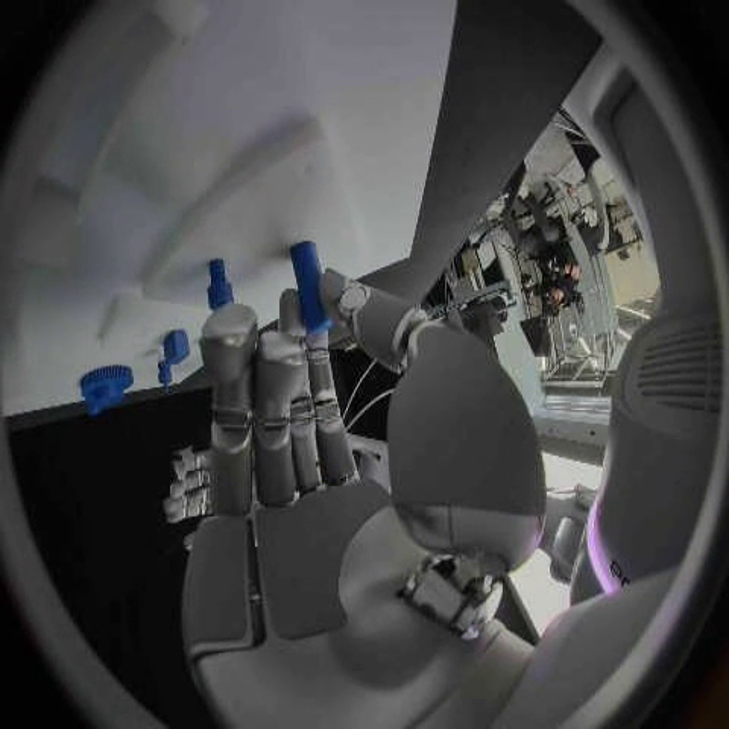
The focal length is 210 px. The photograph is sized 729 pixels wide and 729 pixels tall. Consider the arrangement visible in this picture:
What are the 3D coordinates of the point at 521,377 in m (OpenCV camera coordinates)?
(2.712, 0.179, 2.778)

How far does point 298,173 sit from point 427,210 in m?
0.110

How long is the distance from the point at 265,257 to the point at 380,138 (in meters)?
0.079

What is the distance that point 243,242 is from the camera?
8.4 cm

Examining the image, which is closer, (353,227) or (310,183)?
(310,183)

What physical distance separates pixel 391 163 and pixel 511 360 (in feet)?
12.067

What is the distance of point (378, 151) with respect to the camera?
7.1 centimetres

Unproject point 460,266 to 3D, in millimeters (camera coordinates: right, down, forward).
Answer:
(659, -508, 1173)

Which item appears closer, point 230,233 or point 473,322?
point 230,233

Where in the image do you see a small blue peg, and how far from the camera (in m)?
[309, 284], 0.108 m

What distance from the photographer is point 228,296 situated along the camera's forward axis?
0.085m

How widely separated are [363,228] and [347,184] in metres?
0.043

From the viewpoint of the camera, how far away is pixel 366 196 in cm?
9.8

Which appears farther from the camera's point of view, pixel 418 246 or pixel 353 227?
pixel 418 246

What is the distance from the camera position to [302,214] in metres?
0.089

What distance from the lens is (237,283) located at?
11.5 centimetres

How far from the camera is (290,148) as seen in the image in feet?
0.177

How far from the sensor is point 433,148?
0.079 meters
